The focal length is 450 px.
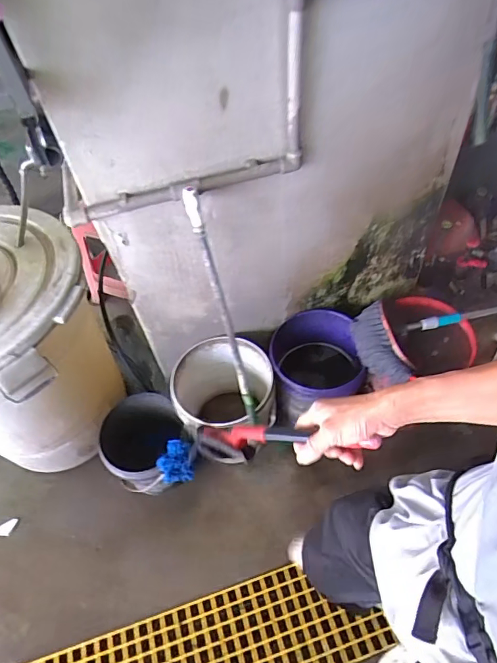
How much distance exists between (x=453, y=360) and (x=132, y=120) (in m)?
1.058

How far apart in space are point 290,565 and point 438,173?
1.137 metres

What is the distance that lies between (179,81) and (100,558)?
1.263 m

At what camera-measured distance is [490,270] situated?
160.4 cm

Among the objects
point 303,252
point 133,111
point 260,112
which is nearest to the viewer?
point 133,111

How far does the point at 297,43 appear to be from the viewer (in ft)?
2.464

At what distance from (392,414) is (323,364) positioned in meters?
0.955

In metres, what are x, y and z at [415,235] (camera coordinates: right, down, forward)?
(0.477, -0.276, 1.291)

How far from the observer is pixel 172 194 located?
931 mm

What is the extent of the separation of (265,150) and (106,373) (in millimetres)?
828

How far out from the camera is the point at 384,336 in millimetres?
1267

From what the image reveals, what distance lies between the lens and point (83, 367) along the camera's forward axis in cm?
132.2

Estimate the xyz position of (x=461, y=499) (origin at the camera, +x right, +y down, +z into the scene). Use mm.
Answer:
(245, 194, 520)

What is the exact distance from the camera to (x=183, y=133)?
897 mm

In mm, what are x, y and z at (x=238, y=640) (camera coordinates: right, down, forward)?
(-25, 816, 1192)

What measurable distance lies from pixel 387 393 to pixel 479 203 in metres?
1.415

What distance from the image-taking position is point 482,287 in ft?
5.241

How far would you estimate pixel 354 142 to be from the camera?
101.9 centimetres

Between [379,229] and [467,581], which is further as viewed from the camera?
[379,229]

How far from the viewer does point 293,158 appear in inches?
37.88

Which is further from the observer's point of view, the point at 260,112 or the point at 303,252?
the point at 303,252

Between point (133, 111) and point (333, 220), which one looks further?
point (333, 220)

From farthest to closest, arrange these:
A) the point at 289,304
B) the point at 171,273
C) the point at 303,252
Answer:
the point at 289,304
the point at 303,252
the point at 171,273
